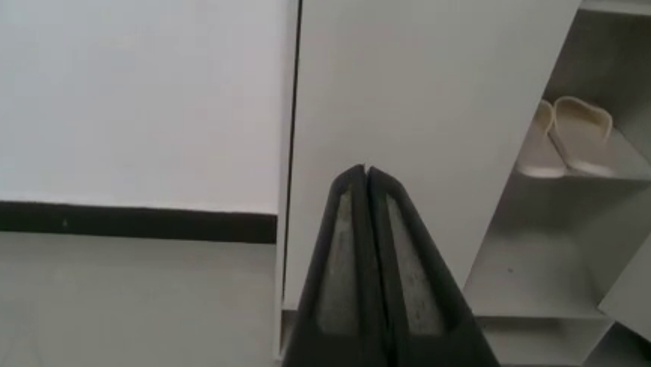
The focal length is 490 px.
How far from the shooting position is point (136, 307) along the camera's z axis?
2.386ft

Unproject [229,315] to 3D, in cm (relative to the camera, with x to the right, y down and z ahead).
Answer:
(-14.5, 19.8, 73.0)

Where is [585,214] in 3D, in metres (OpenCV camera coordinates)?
(0.391, 0.046, 0.733)

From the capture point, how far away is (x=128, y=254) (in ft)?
2.616

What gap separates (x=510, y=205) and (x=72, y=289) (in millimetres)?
706

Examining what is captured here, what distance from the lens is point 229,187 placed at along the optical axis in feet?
2.580

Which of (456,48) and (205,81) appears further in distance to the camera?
(205,81)

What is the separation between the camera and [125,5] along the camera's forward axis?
63.0 centimetres

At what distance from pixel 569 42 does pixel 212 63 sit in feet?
1.618

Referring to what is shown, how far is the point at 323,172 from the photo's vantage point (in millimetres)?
466

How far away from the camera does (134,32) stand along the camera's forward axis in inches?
25.50

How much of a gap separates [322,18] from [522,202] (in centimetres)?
55.8

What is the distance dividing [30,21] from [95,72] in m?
0.095

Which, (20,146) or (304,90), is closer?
(304,90)

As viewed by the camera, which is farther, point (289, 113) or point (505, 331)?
point (505, 331)

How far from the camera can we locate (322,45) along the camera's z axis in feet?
1.299

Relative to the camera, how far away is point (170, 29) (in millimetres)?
647

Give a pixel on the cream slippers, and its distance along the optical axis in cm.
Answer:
(566, 137), 61.5 cm

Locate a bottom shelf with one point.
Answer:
(531, 282)
